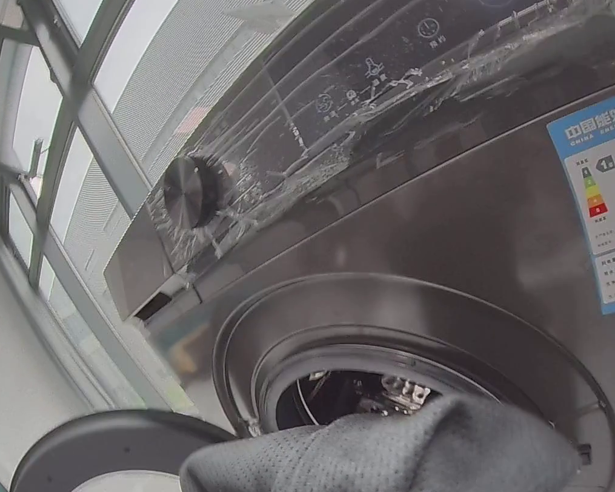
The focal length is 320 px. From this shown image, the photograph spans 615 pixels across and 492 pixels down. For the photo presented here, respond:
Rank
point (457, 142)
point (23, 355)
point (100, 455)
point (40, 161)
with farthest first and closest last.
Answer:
point (23, 355) → point (40, 161) → point (100, 455) → point (457, 142)

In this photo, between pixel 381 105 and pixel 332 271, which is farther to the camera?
pixel 332 271

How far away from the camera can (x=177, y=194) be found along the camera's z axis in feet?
0.829

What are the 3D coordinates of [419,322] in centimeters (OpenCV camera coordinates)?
(8.0, 5.1, 21.1)

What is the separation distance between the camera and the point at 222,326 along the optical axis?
1.033ft

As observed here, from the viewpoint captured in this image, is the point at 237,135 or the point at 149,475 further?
the point at 149,475

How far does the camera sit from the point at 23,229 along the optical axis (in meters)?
2.618

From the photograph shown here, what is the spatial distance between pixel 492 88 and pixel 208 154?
7.60 inches

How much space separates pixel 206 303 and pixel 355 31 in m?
0.263

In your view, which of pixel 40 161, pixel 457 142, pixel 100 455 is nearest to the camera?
pixel 457 142

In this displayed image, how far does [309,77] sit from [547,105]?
12.7 cm

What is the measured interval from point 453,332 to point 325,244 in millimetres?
108

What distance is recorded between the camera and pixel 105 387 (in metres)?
2.897

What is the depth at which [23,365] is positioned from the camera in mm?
2539

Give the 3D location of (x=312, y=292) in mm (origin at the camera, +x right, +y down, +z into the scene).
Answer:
(4, 36, 244)

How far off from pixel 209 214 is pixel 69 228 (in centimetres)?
256.9

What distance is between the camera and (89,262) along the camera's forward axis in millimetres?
2113

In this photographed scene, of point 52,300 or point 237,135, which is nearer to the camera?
point 237,135

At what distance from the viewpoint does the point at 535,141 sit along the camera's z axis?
13.7 cm

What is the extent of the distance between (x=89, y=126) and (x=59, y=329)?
2.817 m

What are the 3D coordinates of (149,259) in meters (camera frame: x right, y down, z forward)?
(-0.173, 0.010, 0.326)

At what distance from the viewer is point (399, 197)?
0.599 feet

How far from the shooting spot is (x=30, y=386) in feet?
8.139
